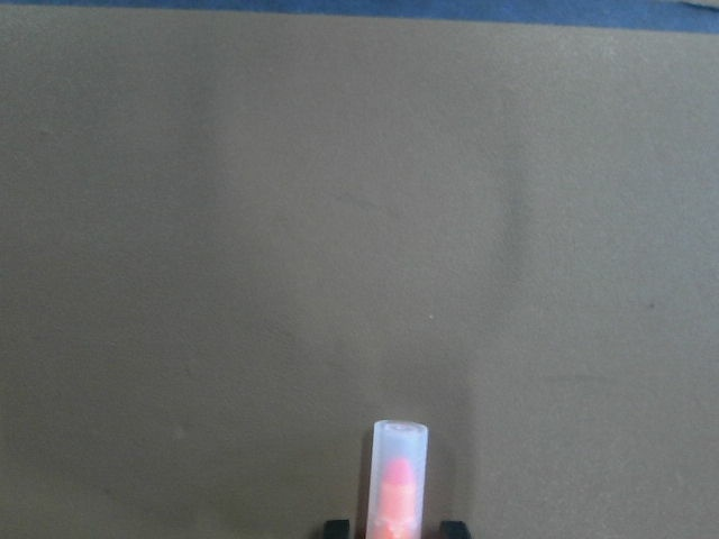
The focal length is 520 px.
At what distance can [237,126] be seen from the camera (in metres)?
0.163

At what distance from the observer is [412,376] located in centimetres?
15.8

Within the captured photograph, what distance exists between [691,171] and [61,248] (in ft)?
0.644

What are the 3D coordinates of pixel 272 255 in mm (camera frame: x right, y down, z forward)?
(-27, -5, 161)

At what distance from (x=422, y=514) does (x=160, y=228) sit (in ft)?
0.387

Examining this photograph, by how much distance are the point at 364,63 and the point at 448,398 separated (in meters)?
0.107

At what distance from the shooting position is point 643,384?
0.516 feet

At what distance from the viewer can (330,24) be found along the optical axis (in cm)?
16.5

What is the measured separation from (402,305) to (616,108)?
0.091 meters

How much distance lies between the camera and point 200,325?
16.0 cm

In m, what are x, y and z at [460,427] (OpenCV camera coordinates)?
(0.030, 0.047, 0.157)

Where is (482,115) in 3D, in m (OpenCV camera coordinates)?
(0.038, -0.049, 0.163)

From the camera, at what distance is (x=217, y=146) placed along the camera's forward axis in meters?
0.163

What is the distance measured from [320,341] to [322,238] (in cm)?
3.2

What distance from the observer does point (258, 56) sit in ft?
0.539

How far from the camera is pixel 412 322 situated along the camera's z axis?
0.159 metres

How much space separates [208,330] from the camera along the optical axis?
15.9 cm

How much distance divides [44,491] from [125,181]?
3.82 inches
